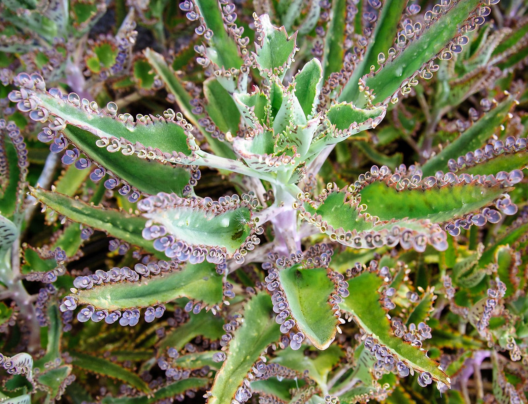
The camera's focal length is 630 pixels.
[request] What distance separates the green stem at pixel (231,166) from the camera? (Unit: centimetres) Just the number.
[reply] 31.6
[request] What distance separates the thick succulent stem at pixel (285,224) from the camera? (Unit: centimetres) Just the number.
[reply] 35.7
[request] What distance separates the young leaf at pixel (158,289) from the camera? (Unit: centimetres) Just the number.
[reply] 32.3
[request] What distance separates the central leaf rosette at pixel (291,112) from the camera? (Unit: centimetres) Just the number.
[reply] 30.3
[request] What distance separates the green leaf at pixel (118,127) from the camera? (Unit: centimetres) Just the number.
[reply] 29.8
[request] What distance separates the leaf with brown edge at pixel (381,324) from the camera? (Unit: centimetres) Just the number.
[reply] 31.7
